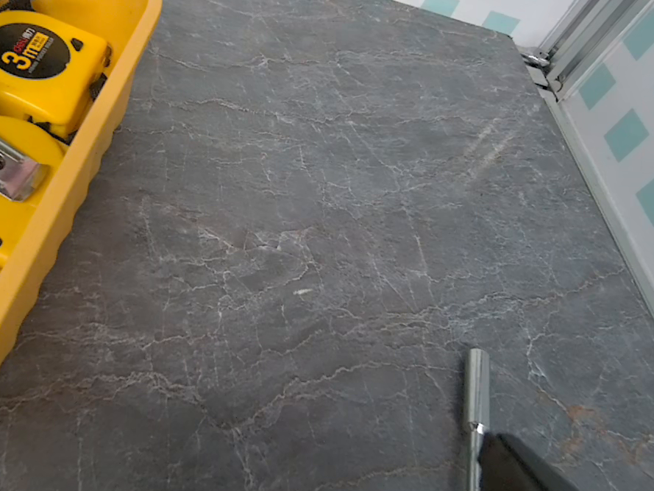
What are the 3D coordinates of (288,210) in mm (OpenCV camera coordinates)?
(-21, -17, 248)

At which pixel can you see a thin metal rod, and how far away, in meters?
[475, 405], 0.222 meters

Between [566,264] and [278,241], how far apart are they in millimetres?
170

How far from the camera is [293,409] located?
19.4 cm

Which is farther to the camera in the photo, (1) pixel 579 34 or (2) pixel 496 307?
(1) pixel 579 34

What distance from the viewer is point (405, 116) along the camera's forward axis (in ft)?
1.10

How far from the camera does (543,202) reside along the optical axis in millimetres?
336

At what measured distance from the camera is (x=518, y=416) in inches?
9.30

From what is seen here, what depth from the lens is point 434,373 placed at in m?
0.23

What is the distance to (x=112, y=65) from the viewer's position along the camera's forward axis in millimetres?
228

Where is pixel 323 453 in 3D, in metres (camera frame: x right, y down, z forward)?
(-0.004, 0.070, 0.190)

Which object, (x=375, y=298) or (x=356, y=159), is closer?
(x=375, y=298)

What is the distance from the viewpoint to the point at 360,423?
20.3 cm

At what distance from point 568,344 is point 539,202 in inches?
3.69

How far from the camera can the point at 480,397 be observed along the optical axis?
22.5 cm

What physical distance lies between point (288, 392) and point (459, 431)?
0.07 meters

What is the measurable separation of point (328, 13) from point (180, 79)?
155 mm

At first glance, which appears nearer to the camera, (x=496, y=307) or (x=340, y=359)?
(x=340, y=359)
